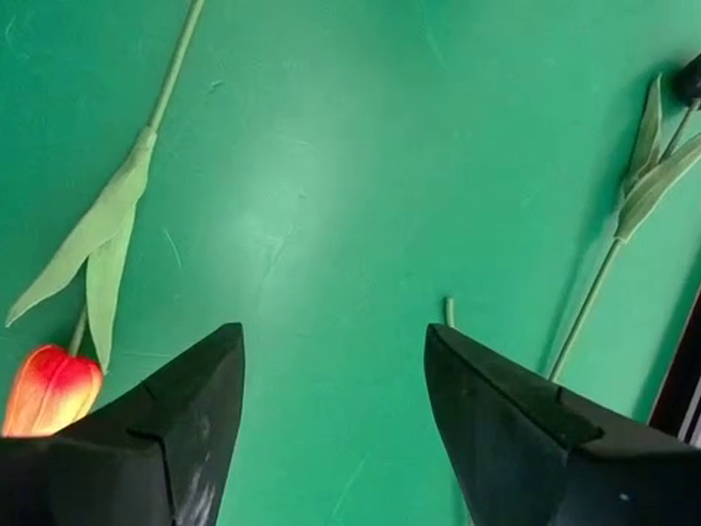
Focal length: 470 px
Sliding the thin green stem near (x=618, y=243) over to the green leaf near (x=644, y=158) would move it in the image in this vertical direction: up.
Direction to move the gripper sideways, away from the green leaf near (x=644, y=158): left.
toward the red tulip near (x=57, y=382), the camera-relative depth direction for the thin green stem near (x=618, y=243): closer
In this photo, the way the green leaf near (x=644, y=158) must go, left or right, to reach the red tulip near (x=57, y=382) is left.
